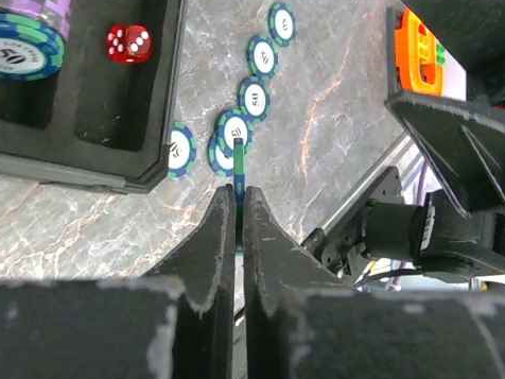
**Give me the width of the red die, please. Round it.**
Approx. 2 centimetres

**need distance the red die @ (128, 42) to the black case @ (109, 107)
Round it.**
Approx. 4 centimetres

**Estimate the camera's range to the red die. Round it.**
Approx. 24 centimetres

